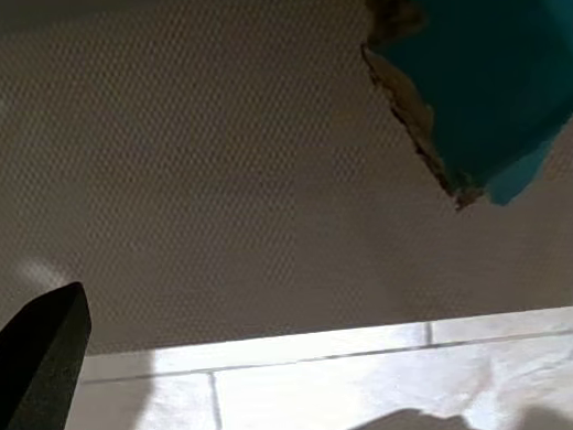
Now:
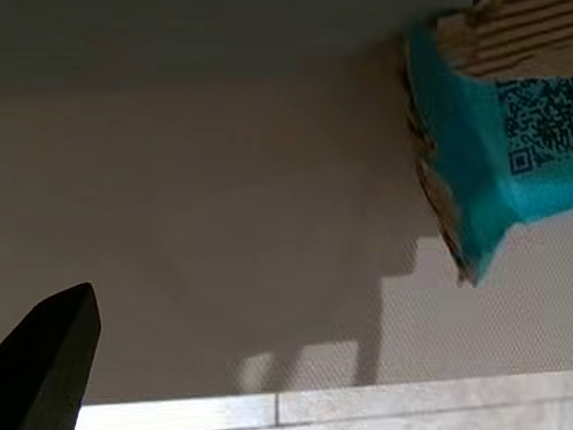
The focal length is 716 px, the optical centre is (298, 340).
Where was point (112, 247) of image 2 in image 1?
[82, 174]
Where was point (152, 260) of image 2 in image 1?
[129, 185]
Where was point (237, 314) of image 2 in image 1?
[237, 241]
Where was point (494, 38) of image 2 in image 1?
out of view
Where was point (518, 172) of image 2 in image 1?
out of view
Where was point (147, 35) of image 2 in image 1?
out of view
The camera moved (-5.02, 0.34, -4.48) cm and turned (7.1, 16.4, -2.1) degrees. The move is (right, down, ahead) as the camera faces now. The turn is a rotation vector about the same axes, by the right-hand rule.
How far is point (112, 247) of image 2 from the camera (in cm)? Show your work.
In image 1: (82, 174)
Lens distortion: small
Without the rotation = (82, 174) rotated by (-7.1, -16.4, 2.1) degrees = (-156, 237)
Disparity in x = -156 - 112 = -268 px
Pixels from centre = -156 - 298 = -454 px
Depth = (focal length * move right - pixels from centre * move ahead) / disparity = (716 * (-5.02) - (-454) * (-4.48)) / (-268) = (-3594.32 - 2033.92) / (-268) = -5628.24 / (-268) = 21.0 cm
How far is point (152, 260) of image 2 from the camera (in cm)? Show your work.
In image 1: (129, 185)
Lens distortion: small
Without the rotation = (129, 185) rotated by (-7.1, -16.4, 2.1) degrees = (-99, 253)
Disparity in x = -99 - 152 = -251 px
Pixels from centre = -99 - 298 = -397 px
Depth = (focal length * move right - pixels from centre * move ahead) / disparity = (716 * (-5.02) - (-397) * (-4.48)) / (-251) = (-3594.32 - 1778.56) / (-251) = -5372.88 / (-251) = 21.4 cm
